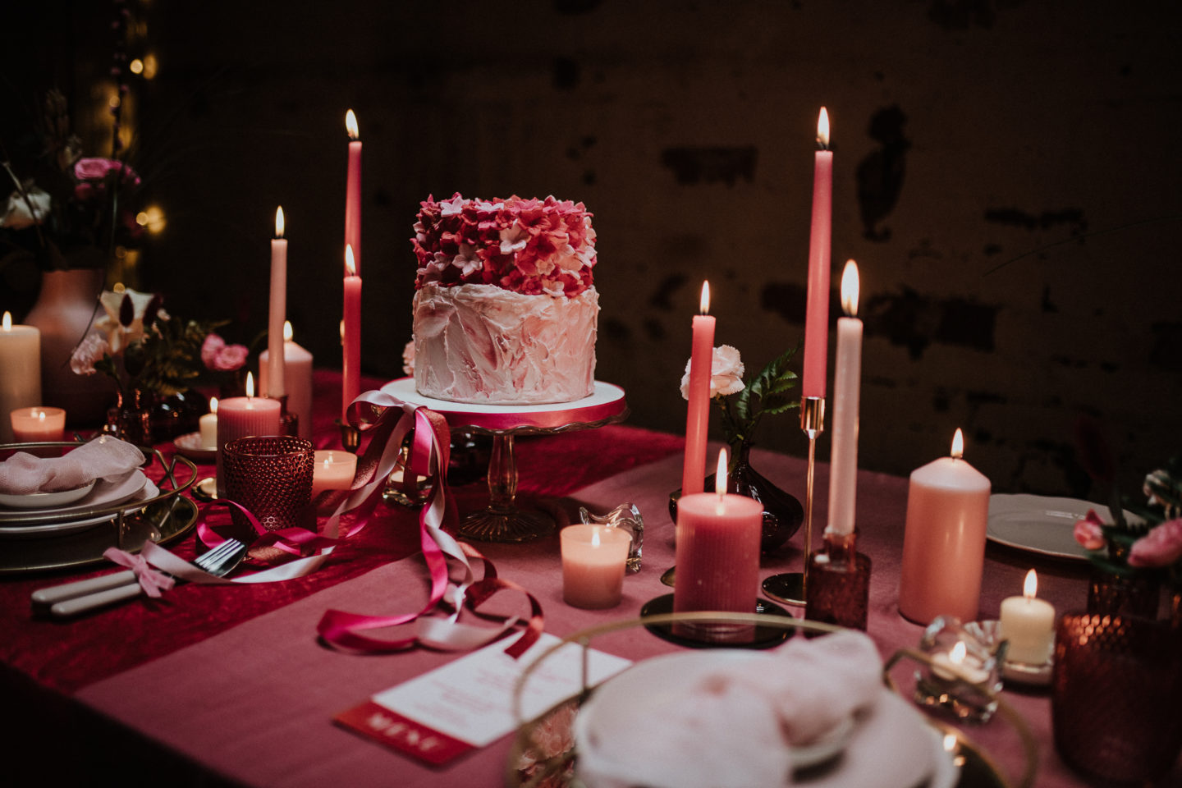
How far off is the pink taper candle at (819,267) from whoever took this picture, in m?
Around 1.014 metres.
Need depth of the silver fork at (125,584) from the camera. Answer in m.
About 1.089 metres.
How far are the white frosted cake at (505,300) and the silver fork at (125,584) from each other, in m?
That's roughly 0.451 metres.
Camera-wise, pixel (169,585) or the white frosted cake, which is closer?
It looks like pixel (169,585) is nearer.
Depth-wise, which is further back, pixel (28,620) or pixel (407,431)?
It would be pixel (407,431).
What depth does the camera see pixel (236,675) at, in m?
About 0.957 metres.
